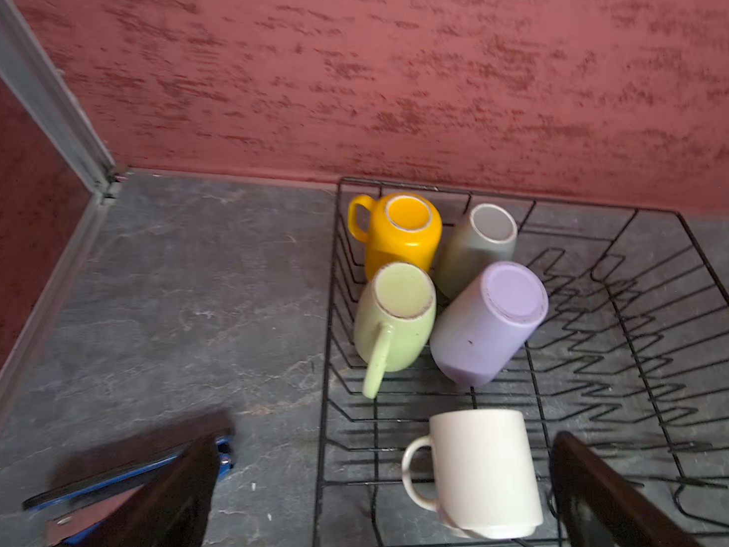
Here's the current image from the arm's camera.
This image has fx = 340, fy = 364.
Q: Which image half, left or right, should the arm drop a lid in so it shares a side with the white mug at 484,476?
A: right
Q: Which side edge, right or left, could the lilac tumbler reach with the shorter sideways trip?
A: right
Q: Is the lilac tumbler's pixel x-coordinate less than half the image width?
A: no
